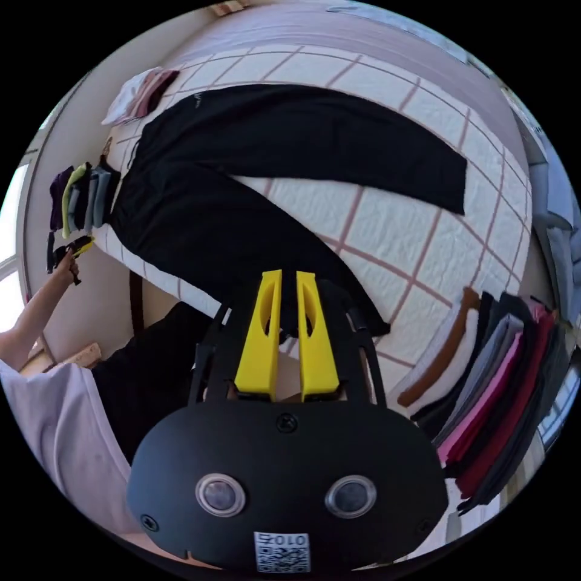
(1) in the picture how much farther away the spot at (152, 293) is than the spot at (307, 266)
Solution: 84.0 cm
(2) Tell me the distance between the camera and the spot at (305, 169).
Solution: 28.5 cm
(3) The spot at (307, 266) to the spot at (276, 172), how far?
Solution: 20.9 cm
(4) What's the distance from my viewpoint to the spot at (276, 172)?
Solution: 29.5 cm
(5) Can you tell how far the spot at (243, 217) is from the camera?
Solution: 32.7 cm
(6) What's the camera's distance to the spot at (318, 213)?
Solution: 31.3 cm
